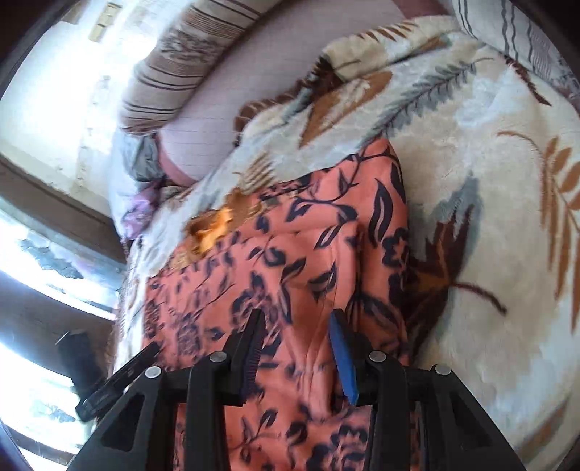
What's the 3D distance the garment at (290, 253) to the spot at (412, 303)?
9.2 centimetres

Looking at this photo, what's the depth of the garment at (290, 253)?
16.5 centimetres

Kindly provide the distance between the spot at (353, 242) and the spot at (107, 254).
143.9 centimetres

the depth at the spot at (107, 254)?
99.3 centimetres

Could you estimate how far the spot at (412, 303) is from the camera?
12.0 centimetres

how much deeper in the frame is the spot at (112, 320) than the spot at (393, 183)
78.4 centimetres

